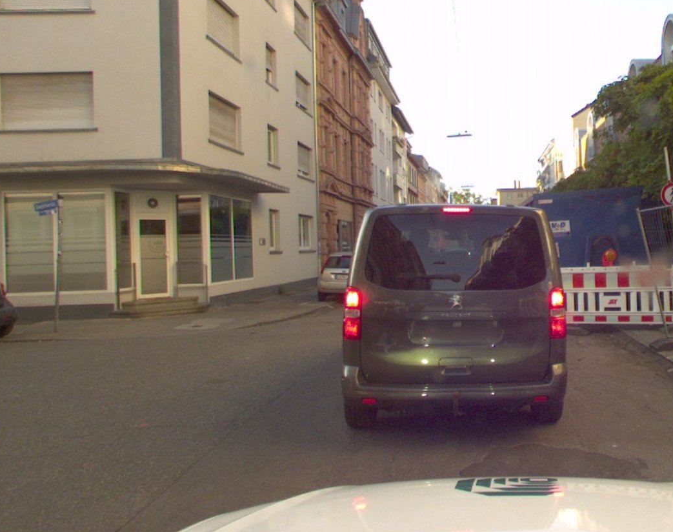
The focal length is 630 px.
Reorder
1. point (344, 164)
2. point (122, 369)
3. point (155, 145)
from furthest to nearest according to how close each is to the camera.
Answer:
point (344, 164), point (155, 145), point (122, 369)

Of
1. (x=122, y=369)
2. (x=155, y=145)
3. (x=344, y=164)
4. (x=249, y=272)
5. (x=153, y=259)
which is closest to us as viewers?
(x=122, y=369)

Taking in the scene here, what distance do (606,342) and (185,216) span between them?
15.2 metres

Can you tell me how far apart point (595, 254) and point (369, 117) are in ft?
95.4

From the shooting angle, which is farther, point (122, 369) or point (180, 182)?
point (180, 182)

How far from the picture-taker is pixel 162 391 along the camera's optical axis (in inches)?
303

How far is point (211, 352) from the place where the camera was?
10.3 m

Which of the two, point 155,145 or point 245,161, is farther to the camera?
point 245,161

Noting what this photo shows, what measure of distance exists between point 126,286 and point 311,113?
42.5 ft

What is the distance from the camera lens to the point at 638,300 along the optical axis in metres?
11.4

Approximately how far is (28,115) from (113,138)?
2080mm

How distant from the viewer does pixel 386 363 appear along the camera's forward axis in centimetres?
499

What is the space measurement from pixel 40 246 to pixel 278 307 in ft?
17.9

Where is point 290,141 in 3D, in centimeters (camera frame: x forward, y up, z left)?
(2427, 460, 141)

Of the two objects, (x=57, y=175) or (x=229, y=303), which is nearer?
(x=57, y=175)

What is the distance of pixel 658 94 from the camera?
33.7 ft

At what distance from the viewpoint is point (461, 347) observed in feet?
15.9

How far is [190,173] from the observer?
16352 mm

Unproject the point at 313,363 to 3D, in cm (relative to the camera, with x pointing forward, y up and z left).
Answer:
(859, -124, 20)

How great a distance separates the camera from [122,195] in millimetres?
17374

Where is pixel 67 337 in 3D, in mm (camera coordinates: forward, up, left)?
(13685, -1304, 4810)

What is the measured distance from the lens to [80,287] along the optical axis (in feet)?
53.8

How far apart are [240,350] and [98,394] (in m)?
2.72
